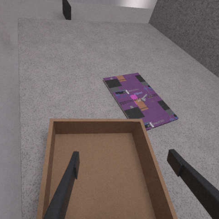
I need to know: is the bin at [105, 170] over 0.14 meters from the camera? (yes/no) Yes.
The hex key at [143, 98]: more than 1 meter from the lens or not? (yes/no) No.
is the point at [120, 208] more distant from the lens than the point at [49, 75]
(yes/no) No.
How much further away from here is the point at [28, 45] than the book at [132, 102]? About 0.094 meters.
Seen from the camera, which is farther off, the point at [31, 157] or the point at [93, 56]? The point at [93, 56].
